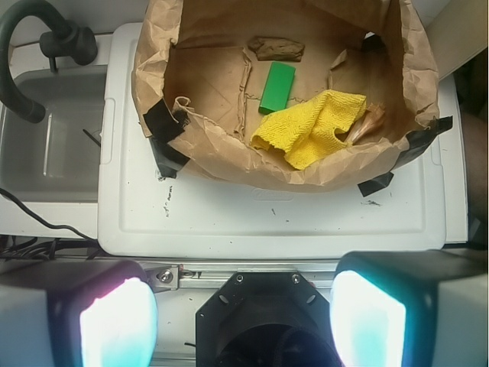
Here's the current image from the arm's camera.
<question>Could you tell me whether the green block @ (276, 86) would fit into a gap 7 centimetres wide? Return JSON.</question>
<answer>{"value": true}</answer>
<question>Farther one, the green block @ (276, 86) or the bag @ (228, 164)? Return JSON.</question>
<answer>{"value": "green block"}</answer>
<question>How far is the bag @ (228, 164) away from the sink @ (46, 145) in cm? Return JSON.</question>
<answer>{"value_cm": 27.9}</answer>
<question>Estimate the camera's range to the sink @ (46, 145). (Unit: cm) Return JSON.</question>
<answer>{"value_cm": 31.6}</answer>
